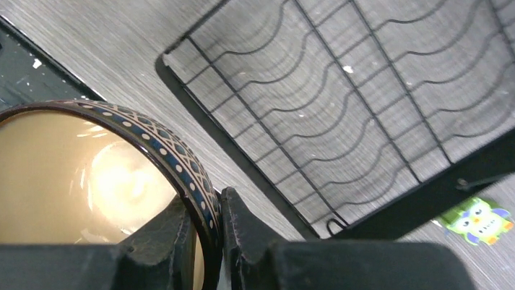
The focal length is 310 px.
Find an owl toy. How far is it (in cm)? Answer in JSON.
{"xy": [477, 219], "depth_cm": 36.6}
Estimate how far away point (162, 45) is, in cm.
30.1
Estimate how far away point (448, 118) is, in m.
0.32
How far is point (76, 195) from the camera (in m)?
0.16
